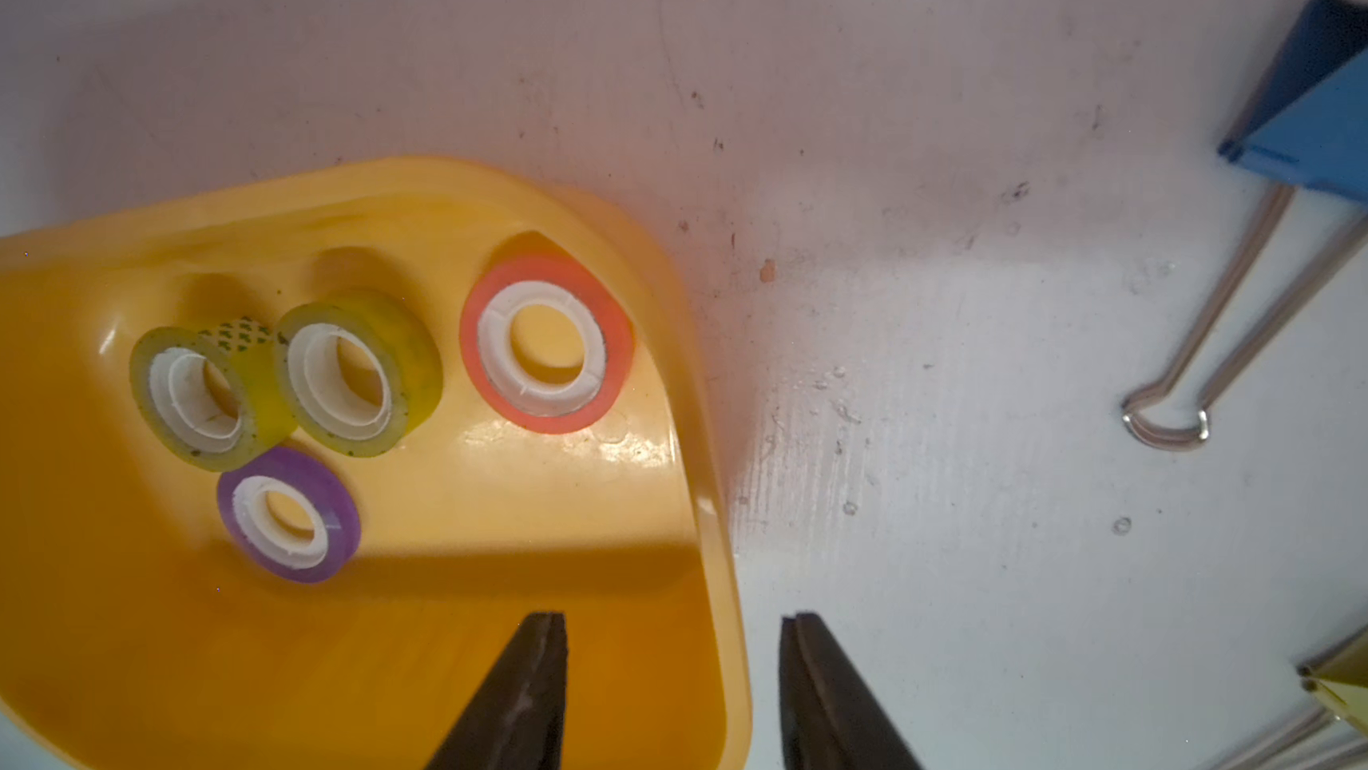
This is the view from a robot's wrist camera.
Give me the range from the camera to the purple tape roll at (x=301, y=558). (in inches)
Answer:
8.2 in
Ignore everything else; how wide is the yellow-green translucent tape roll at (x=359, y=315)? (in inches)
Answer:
1.9 in
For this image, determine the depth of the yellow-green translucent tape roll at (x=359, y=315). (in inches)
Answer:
6.3 in
